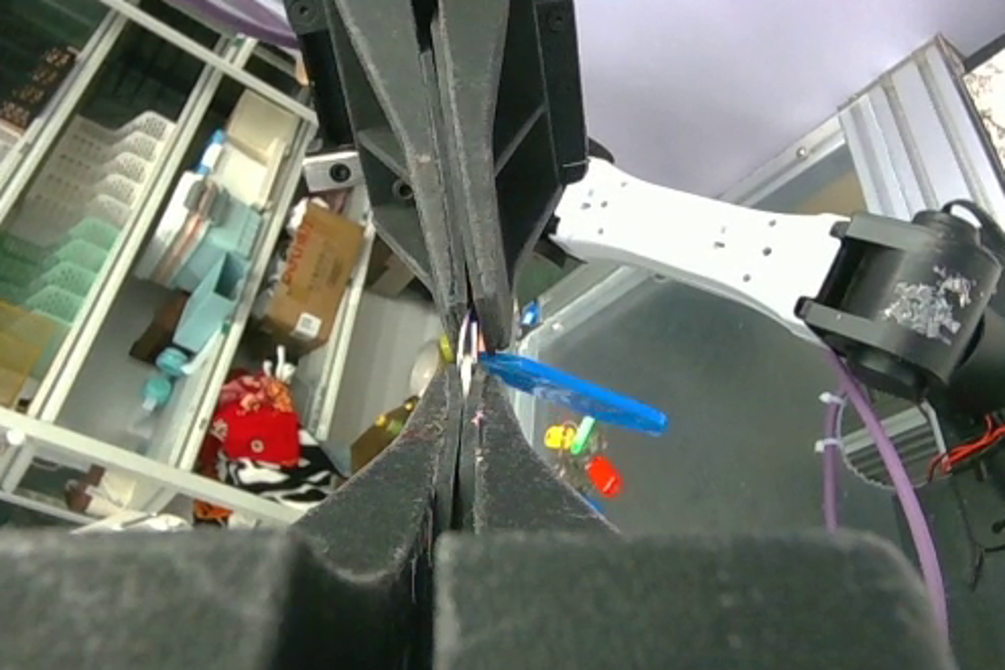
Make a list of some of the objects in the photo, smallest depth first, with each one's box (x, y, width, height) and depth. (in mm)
- green plastic basket: [51, 238, 59, 34]; 2018 mm
- white plastic basket: [10, 191, 122, 55]; 2123 mm
- white plastic basket: [28, 169, 112, 40]; 2199 mm
- cardboard box: [264, 205, 99, 150]; 2262 mm
- white plastic basket: [51, 150, 103, 35]; 2268 mm
- white plastic basket: [57, 120, 109, 42]; 2333 mm
- white plastic basket: [77, 112, 98, 32]; 2411 mm

